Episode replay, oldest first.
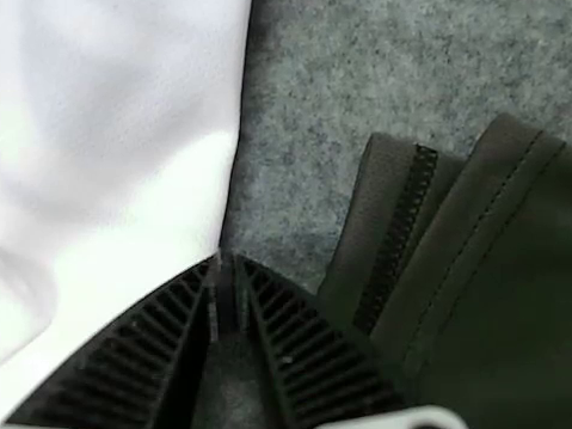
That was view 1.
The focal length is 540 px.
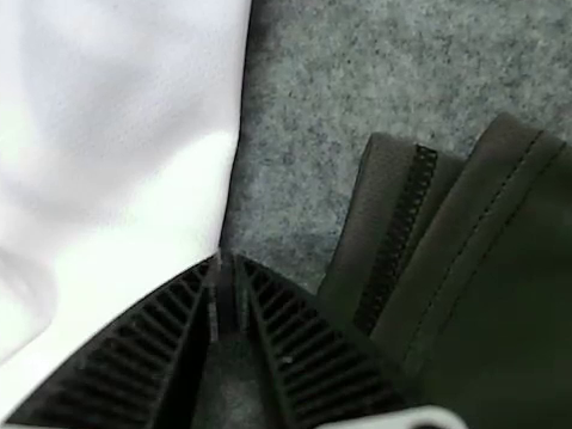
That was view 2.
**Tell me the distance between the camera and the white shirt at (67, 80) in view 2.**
The depth is 12.5 centimeters.

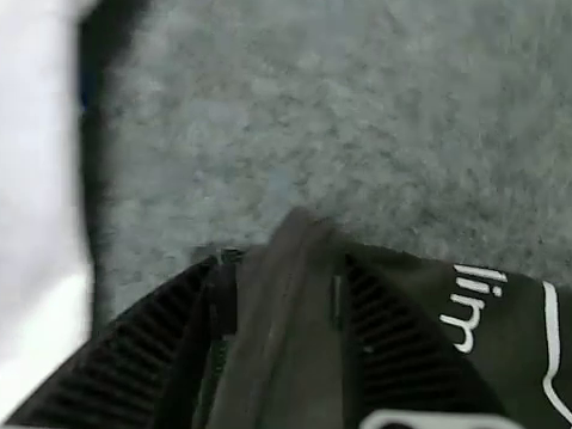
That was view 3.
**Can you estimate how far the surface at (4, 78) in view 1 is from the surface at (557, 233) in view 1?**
~14.2 centimeters

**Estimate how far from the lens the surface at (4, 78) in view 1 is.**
12.6 centimeters, roughly.

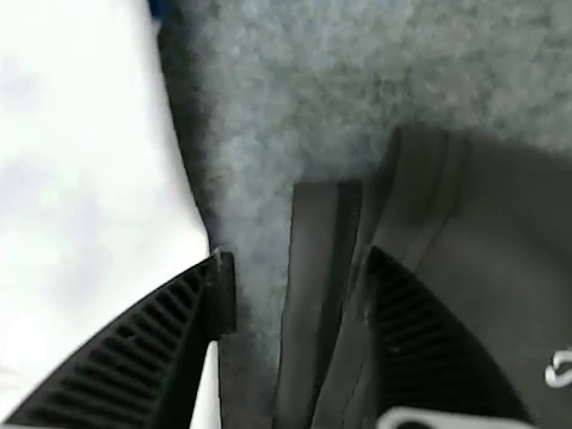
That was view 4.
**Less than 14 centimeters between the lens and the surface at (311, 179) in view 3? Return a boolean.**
False

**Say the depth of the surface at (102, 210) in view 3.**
18.0 centimeters, roughly.

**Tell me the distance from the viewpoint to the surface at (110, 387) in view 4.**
About 8.7 centimeters from the camera.

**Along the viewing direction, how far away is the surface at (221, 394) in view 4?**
Around 18.5 centimeters.

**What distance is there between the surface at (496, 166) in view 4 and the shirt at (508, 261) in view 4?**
About 2.5 centimeters apart.

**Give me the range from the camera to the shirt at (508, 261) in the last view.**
Around 14.6 centimeters.

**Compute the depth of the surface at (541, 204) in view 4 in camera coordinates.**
It's 14.3 centimeters away.

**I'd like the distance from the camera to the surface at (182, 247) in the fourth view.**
14.1 centimeters or so.

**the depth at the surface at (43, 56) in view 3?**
17.3 centimeters from the camera.

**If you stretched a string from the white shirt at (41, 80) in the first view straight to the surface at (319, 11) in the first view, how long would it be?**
Somewhere around 7.5 centimeters.

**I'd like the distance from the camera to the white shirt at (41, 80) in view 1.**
12.4 centimeters, roughly.

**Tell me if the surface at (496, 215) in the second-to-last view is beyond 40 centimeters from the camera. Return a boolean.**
False

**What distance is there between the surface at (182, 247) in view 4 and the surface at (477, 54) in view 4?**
About 8.6 centimeters apart.

